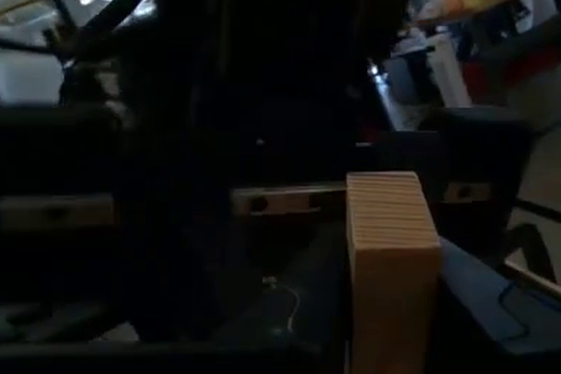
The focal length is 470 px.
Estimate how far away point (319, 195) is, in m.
0.16
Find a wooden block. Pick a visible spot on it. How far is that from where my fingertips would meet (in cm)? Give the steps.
Where the fingertips would meet: pixel (382, 242), depth ≈ 10.9 cm
Wooden block: pixel (395, 255), depth ≈ 7.5 cm
Forward = object depth − fingertip depth = 7.5 − 10.9 = -3.4 cm
Right of the fingertips ≈ -0.1 cm
Down from the fingertips ≈ -0.4 cm
Distance = √(forward² + right² + down²) = √((-3.4)² + (-0.1)² + (-0.4)²) = 3.4 cm
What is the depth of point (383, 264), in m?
0.08
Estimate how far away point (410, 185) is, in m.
0.09
